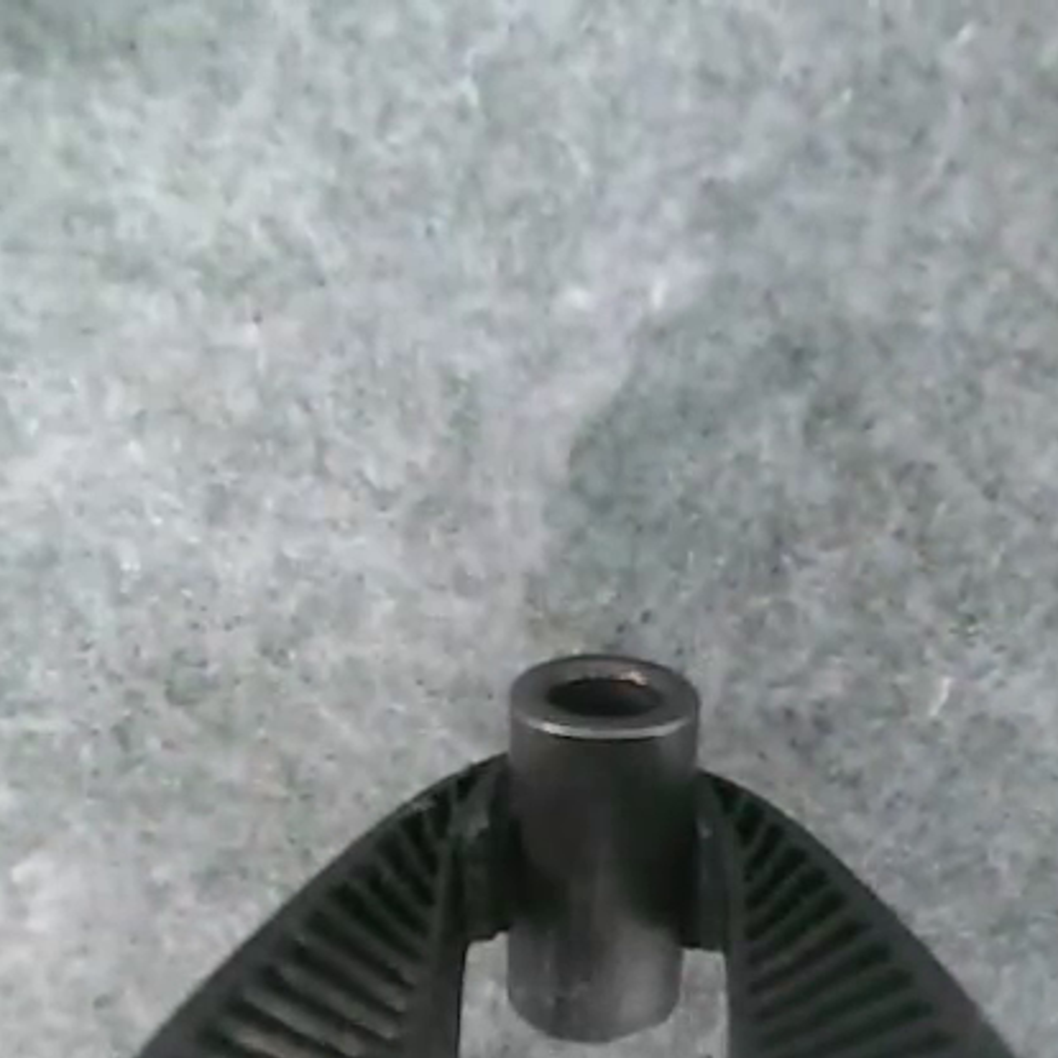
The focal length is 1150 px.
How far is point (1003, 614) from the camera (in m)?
0.136
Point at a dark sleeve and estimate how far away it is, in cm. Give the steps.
Pixel: (596, 872)
Opposite edges: (605, 654), (611, 1038)
Size in pixels = √((611 − 605)² + (1038 − 654)²) = 384 px
Actual size ≈ 3.9 cm
Depth = focal length × actual size / size in pixels = 1150 × 3.9 / 384 = 11.7 cm
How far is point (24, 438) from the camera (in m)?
0.128
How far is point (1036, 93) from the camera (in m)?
0.127
